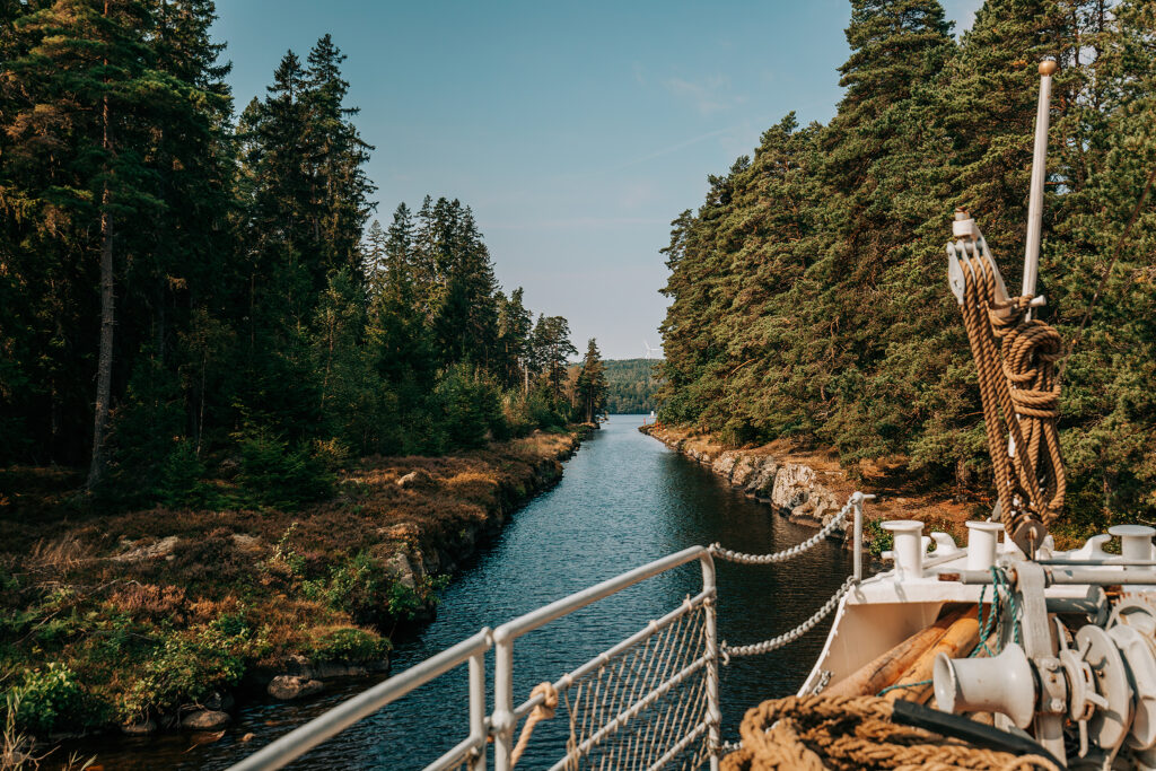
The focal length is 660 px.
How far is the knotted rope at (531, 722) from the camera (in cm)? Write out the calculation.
Endpoints: (539, 683), (512, 768)
Actual size: about 33.2 cm
Size in the image = sqrt((539 - 512)^2 + (768 - 683)^2) = 89 px
Depth = focal length * actual size / size in the image = 660 * 33.2 / 89 = 246.2 cm
